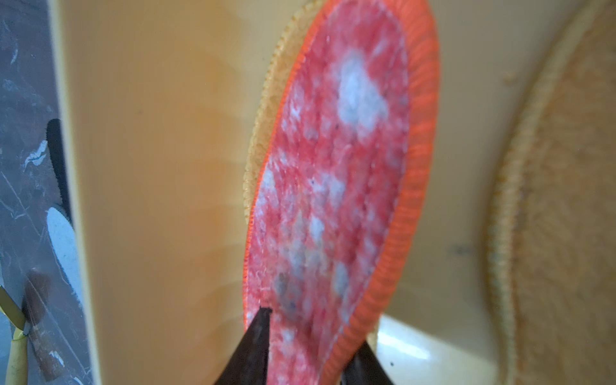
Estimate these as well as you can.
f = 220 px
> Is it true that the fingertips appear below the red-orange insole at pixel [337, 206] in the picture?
Yes.
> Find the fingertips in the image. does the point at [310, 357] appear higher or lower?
Lower.
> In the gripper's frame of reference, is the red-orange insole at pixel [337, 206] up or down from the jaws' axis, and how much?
Up 49 mm.
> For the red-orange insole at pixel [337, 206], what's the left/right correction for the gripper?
Right 13 mm.
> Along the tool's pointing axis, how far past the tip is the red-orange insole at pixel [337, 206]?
6 mm.
